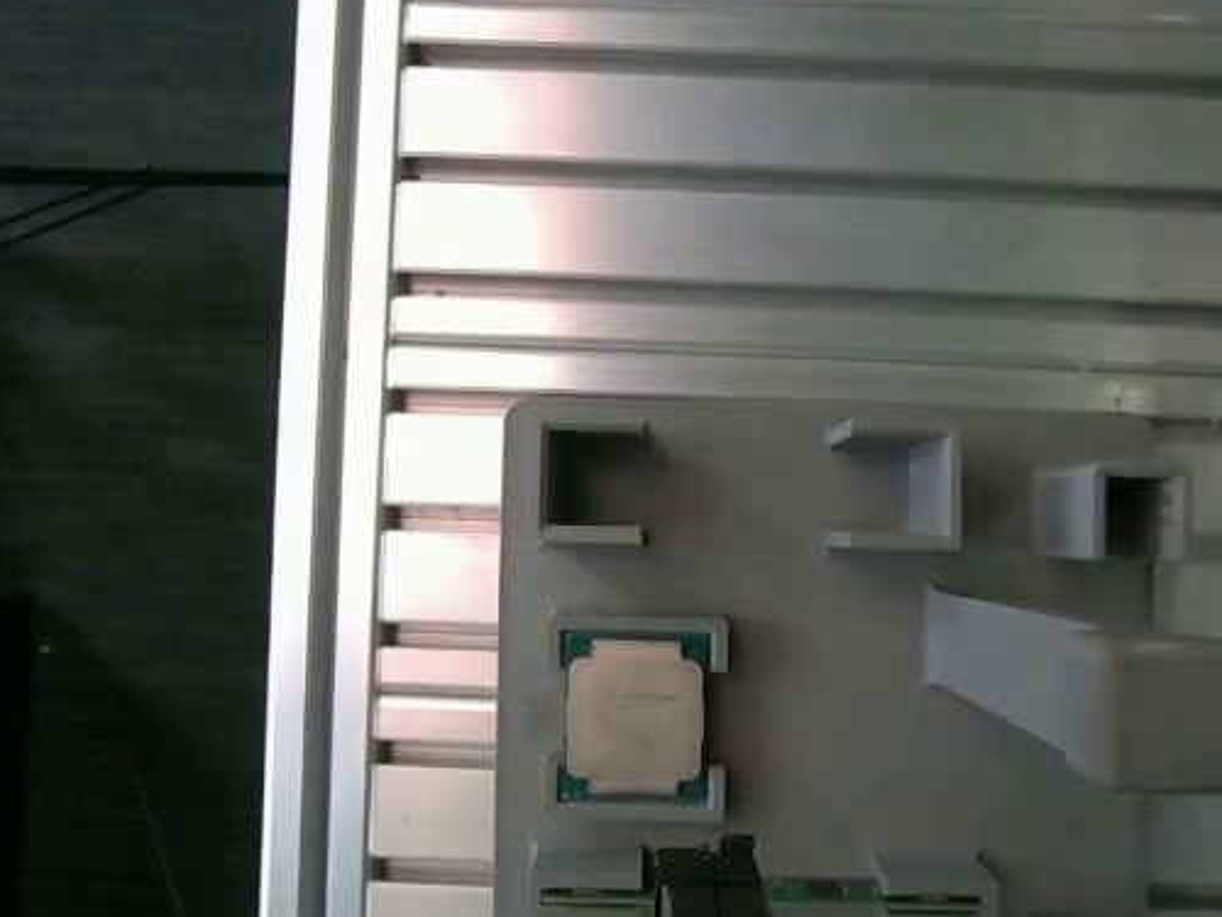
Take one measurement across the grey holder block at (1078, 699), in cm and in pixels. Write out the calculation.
Physical size ≈ 2.8 cm
Edges: (1067, 761), (1092, 624)
Apparent size = √((1092 - 1067)² + (761 - 624)²) = 139 px
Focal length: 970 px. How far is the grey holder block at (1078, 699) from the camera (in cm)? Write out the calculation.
Distance from the camera = focal length · physical size / apparent size = 970 · 2.8 / 139 = 19.5 cm
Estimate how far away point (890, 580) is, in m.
0.323
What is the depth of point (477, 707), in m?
0.330
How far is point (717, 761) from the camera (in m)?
0.321
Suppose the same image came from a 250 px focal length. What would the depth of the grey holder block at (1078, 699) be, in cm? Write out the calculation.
Distance from the camera = focal length · physical size / apparent size = 250 · 2.8 / 139 = 5.0 cm
